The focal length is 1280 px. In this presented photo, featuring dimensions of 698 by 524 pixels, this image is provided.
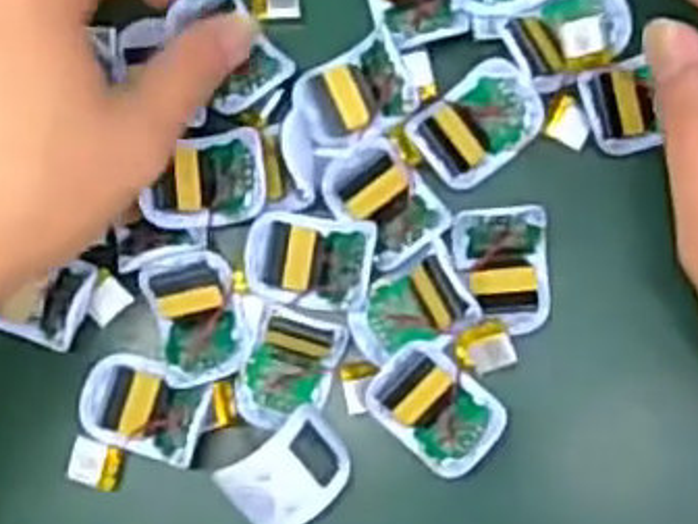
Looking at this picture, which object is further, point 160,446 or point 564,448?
point 564,448

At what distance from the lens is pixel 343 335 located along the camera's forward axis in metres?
0.424

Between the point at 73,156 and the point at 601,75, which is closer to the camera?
the point at 73,156

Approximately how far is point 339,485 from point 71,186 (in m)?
0.134

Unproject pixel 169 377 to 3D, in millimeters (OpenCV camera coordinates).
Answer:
(-59, 38, 422)

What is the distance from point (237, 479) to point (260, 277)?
67 millimetres

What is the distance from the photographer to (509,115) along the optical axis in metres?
0.426

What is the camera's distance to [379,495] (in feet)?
1.684

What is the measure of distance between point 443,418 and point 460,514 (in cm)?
10.8

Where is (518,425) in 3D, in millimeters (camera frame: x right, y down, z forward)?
(67, 65, 508)

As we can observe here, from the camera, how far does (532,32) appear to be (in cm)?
43.3

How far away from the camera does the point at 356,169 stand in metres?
0.425

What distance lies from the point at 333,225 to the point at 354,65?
0.055 meters

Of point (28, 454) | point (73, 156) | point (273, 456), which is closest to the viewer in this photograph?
point (73, 156)

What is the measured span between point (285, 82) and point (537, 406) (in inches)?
6.61

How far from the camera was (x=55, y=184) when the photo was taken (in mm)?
347

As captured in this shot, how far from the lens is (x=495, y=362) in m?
0.416

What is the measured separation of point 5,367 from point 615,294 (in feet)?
0.750

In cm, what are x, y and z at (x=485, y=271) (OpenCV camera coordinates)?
(4.5, 0.3, 42.5)

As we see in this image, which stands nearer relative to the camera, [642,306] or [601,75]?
[601,75]

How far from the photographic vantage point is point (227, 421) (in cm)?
41.9

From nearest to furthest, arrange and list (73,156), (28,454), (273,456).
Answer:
(73,156) < (273,456) < (28,454)

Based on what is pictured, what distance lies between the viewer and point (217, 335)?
42.2 centimetres
